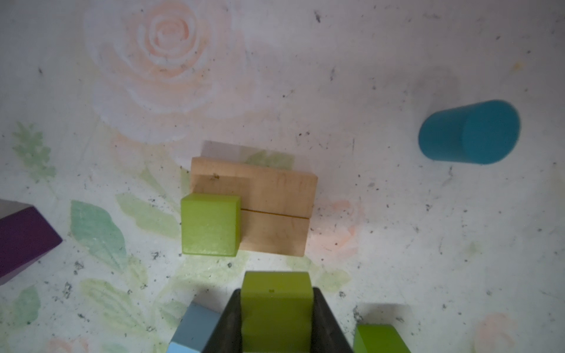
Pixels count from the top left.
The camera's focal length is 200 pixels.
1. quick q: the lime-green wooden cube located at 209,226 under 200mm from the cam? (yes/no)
Yes
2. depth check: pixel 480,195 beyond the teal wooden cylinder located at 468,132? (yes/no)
Yes
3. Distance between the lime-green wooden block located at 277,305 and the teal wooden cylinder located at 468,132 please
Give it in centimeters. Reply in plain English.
The Euclidean distance from the lime-green wooden block located at 277,305 to the teal wooden cylinder located at 468,132 measures 12.0cm.
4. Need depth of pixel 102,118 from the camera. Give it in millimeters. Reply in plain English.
From the viewpoint of this photo, pixel 102,118 is 123mm away.
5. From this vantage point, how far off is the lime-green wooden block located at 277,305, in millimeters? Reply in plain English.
Relative to the camera, the lime-green wooden block located at 277,305 sits at a depth of 82mm.
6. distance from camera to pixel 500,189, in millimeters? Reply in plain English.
The distance between the lens and pixel 500,189 is 136mm.
